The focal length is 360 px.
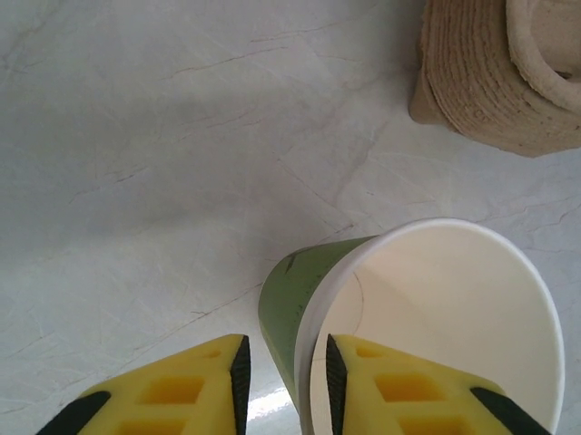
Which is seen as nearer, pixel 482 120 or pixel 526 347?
pixel 526 347

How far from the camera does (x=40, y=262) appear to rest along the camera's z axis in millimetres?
165

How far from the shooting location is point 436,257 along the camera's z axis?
0.13m

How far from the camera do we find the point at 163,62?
18.3cm

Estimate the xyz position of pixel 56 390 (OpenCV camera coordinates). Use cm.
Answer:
(-10.7, 8.0, 16.5)

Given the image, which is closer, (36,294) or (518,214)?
(36,294)

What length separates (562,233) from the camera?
261 mm

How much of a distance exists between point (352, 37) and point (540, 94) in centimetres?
11.6

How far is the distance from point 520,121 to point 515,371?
0.343 feet

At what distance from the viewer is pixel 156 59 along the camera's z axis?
182 millimetres

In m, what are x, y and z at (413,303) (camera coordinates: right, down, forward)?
(0.061, 0.040, 0.169)

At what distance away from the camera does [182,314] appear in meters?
0.18

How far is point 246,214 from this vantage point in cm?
19.3

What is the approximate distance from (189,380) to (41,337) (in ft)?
0.45

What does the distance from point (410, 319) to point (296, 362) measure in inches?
4.13

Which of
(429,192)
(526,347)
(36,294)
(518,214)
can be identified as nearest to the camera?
(526,347)

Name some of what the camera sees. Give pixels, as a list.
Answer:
- lidless olive-green paper cup (290,299)

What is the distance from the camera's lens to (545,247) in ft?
0.84
